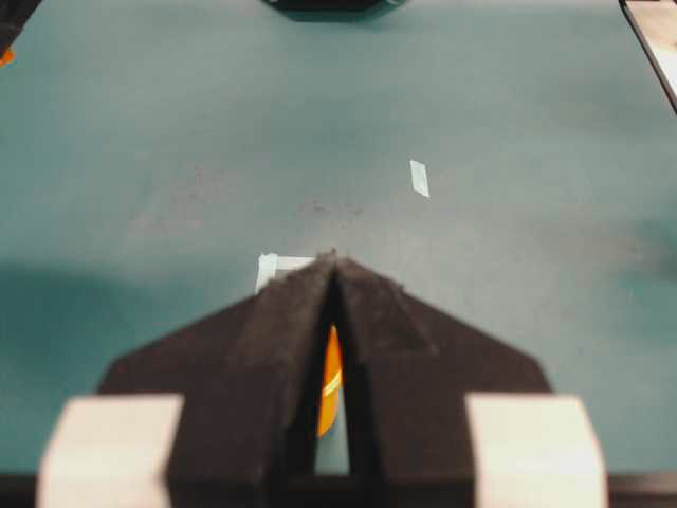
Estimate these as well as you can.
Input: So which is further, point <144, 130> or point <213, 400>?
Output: point <144, 130>
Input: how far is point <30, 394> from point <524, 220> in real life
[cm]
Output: around 36.1 cm
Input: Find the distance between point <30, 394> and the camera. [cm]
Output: around 39.8 cm
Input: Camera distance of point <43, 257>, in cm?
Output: around 47.3 cm
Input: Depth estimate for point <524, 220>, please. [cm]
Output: around 51.1 cm
